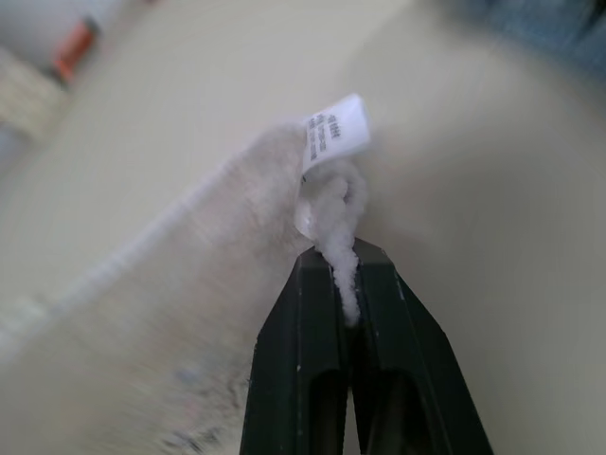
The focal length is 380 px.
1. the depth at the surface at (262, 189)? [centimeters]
12.3 cm from the camera.
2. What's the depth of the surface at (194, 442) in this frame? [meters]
The depth is 0.092 m.
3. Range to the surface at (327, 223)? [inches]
Depth: 3.5 in.
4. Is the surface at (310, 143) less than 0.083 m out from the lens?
no
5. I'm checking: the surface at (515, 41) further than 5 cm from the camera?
yes
